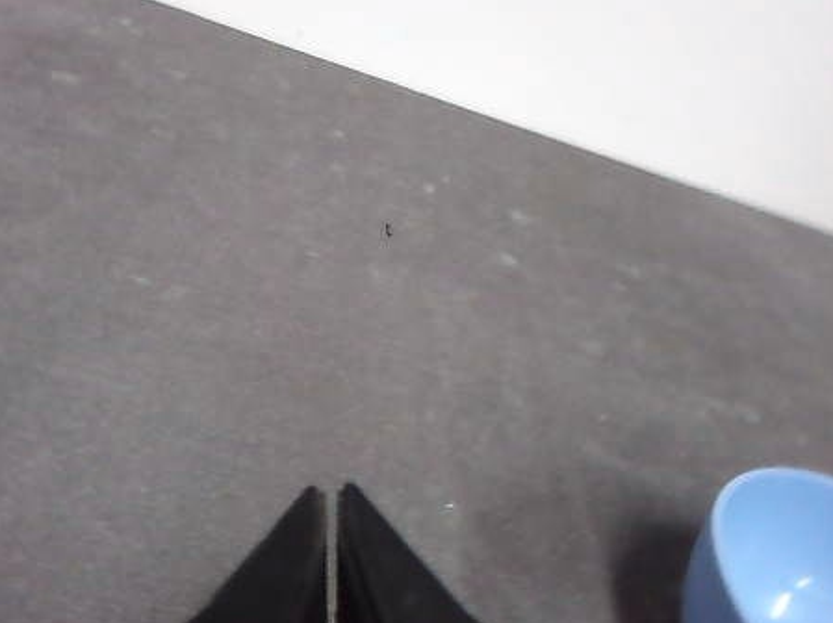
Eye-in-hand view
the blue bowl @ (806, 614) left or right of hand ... Right
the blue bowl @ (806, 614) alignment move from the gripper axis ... Right by 16.8 cm / down by 13.7 cm
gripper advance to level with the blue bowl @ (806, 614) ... 14.0 cm
